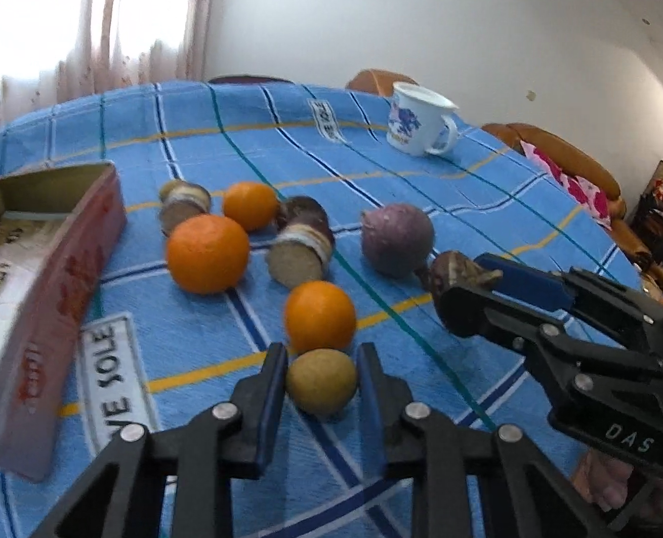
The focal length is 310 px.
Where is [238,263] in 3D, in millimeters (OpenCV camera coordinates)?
(-49, -3, 157)

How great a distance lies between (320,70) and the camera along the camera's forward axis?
2087 mm

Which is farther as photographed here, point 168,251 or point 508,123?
point 508,123

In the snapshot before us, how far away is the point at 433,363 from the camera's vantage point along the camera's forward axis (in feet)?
0.50

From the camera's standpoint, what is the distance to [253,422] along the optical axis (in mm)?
74

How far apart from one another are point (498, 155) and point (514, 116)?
2676 mm

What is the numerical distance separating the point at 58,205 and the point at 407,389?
274mm

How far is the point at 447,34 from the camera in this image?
1852mm

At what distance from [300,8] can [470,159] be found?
7.508 ft

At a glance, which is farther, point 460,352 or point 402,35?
point 402,35

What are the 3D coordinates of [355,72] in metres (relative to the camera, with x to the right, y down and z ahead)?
(0.203, -1.567, 2.106)

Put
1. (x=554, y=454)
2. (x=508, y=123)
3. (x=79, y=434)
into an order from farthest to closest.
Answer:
(x=508, y=123) > (x=554, y=454) > (x=79, y=434)

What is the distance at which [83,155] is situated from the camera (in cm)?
25.6

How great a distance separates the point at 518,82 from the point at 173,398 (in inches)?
124.86

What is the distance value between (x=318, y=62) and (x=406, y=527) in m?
2.62

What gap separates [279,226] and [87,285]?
0.13 m

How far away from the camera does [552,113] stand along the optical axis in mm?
2195

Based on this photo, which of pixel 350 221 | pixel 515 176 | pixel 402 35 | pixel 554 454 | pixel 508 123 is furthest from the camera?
pixel 508 123

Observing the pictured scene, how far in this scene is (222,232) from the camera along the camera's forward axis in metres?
0.15

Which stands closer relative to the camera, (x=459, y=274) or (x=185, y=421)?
(x=185, y=421)

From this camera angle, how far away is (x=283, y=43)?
192.4cm

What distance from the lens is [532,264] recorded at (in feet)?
0.83

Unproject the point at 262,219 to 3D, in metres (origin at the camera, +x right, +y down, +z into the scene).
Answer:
(-0.047, -0.034, 0.204)
